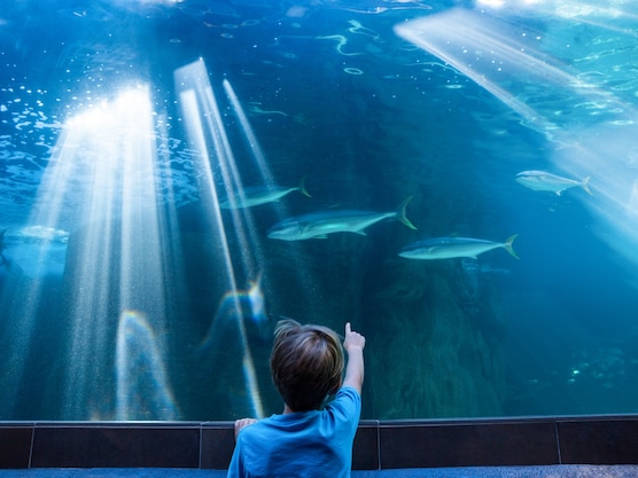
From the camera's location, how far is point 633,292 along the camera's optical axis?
28906mm

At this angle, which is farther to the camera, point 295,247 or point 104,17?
point 295,247

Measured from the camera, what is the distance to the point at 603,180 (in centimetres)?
1771

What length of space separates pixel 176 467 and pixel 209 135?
10521 millimetres

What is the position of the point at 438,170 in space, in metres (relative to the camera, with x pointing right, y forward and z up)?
(3.66, 14.42, 2.10)

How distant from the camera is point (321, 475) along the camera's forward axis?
1478mm

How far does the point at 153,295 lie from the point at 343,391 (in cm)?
1331

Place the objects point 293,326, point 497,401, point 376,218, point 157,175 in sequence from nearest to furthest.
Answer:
1. point 293,326
2. point 376,218
3. point 497,401
4. point 157,175

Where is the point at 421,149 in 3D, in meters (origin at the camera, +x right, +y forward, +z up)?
(2.99, 13.74, 2.60)

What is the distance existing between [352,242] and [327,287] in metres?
1.40

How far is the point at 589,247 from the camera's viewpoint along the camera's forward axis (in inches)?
999

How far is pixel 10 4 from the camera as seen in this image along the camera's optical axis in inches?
340

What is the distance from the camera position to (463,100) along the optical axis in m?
12.1

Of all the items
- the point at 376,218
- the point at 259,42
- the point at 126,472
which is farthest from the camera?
the point at 259,42

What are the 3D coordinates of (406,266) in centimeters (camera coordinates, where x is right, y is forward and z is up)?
(216, 1163, -68)

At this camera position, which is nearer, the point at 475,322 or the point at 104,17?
the point at 104,17

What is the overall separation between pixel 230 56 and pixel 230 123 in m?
2.34

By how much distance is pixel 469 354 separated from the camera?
11.9m

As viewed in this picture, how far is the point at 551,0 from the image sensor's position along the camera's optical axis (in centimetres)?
867

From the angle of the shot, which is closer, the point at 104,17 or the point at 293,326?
the point at 293,326

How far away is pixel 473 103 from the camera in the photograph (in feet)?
40.0

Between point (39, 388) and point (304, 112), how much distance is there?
404 inches

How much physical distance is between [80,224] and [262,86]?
12799mm
